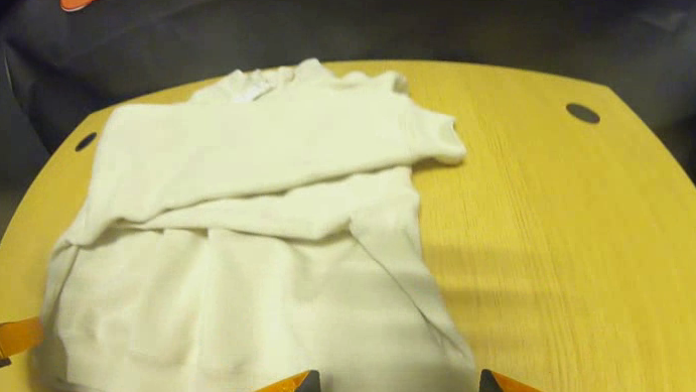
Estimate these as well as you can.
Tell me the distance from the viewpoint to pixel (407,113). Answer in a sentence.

The camera is 33.2 cm from pixel (407,113).

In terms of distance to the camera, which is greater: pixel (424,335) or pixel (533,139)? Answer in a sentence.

That would be pixel (533,139).

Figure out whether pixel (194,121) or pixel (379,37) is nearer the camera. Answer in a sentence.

Pixel (194,121) is the nearer one.

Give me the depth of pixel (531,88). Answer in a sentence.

Its depth is about 44.1 cm.

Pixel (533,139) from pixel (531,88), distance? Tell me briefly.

17.9 cm or so.

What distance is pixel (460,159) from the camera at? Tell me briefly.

Roughly 30.2 cm.

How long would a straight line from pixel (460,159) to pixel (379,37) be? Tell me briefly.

33.7 cm or so.

